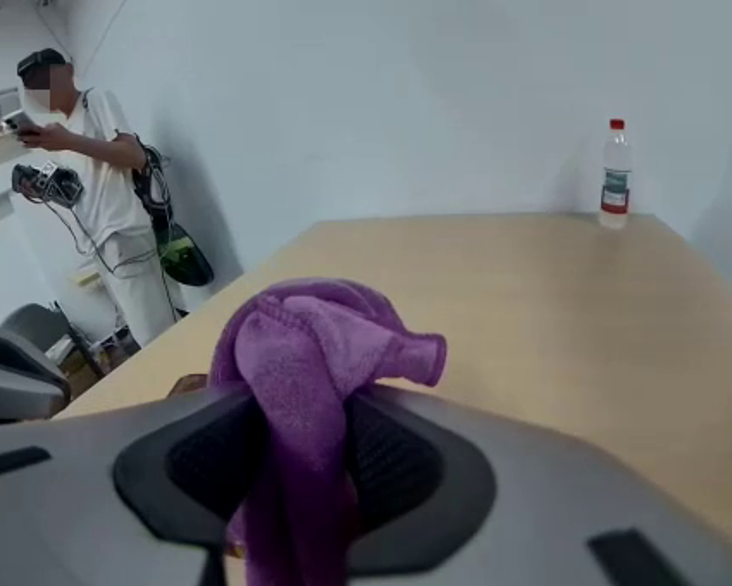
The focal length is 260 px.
the depth at the spot at pixel (228, 288)? Answer in a sentence. The spot at pixel (228, 288) lies at roughly 21.2 inches from the camera.
How far is the cloth located at (307, 409) from me, looking through this camera? Answer in a sentence. The cloth located at (307, 409) is at a depth of 3.5 inches.
Which has more distance from the camera: the spot at pixel (176, 280) or the spot at pixel (536, 331)? Answer in a sentence. From the camera's viewpoint, the farther of the spot at pixel (536, 331) and the spot at pixel (176, 280) is the spot at pixel (176, 280).
Q: distance between the spot at pixel (490, 131) and the spot at pixel (128, 171)? Answer in a sentence. The actual distance between the spot at pixel (490, 131) and the spot at pixel (128, 171) is close to 47.3 inches.
Please compute the straight-line distance between the cloth located at (307, 409) and the spot at pixel (176, 280). Answer in a sentence. As the crow flies, the cloth located at (307, 409) to the spot at pixel (176, 280) is 55.4 inches.
Now determine: the spot at pixel (190, 326) or the spot at pixel (490, 131), which is farther from the camera? Answer in a sentence. Comparing the spot at pixel (190, 326) with the spot at pixel (490, 131), the object at greater depth is the spot at pixel (490, 131).
